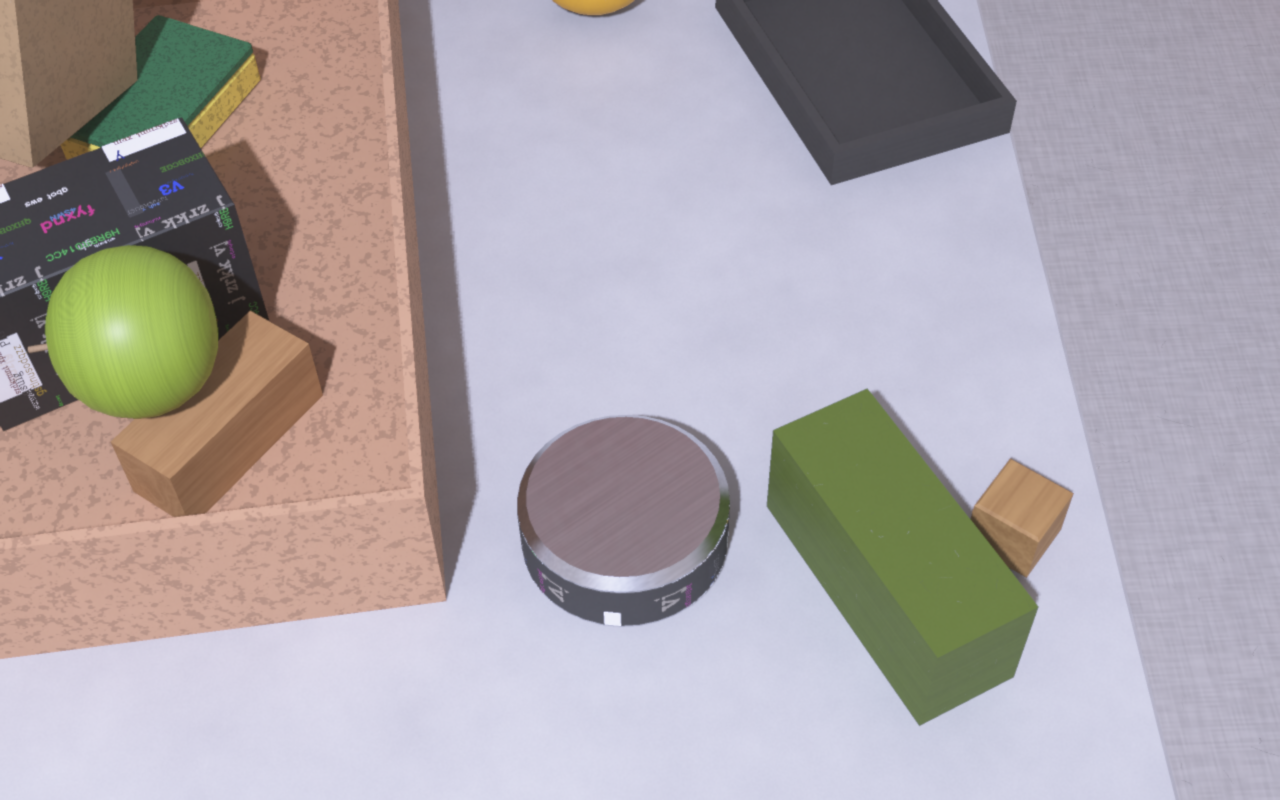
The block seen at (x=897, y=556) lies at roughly 60 cm from the camera.
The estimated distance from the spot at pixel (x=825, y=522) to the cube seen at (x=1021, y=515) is 8 cm.
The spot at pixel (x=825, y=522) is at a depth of 63 cm.
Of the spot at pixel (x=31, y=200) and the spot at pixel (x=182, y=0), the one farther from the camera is the spot at pixel (x=182, y=0).
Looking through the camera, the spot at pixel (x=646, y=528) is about 64 cm away.
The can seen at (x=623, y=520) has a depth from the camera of 64 cm.
